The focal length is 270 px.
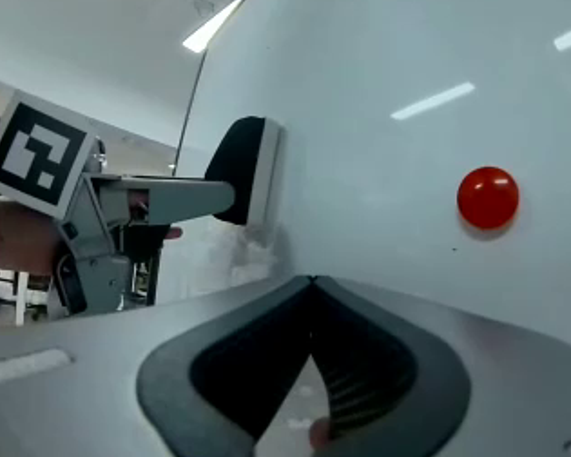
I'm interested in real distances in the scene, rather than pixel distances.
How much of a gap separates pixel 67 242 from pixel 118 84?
4200 mm

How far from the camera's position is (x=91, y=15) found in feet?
8.055

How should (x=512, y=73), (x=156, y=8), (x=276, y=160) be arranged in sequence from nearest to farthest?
(x=512, y=73) → (x=276, y=160) → (x=156, y=8)

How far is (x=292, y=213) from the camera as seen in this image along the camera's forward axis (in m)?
0.246

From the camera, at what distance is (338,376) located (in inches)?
4.01

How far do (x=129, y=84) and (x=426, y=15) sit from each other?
426.5 centimetres

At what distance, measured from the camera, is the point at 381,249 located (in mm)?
168

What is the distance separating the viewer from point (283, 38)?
295 millimetres

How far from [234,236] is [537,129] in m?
0.310

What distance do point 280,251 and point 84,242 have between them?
155 millimetres

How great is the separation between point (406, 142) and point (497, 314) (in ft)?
0.353

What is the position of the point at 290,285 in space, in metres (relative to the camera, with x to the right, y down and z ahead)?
(0.002, 0.022, 0.107)

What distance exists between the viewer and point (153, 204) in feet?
0.650

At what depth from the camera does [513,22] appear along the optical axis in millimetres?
90

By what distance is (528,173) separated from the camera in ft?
0.321

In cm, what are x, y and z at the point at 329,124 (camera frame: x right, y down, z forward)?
(3.6, -8.6, 21.4)

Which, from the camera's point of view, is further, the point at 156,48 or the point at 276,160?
the point at 156,48

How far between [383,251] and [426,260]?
2.9 centimetres

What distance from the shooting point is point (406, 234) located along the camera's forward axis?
0.153 meters

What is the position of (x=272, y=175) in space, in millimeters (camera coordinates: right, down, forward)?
(-14, -54, 279)

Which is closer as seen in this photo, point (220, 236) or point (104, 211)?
point (104, 211)

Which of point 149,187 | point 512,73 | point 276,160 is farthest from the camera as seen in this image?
point 276,160

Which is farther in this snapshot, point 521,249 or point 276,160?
point 276,160
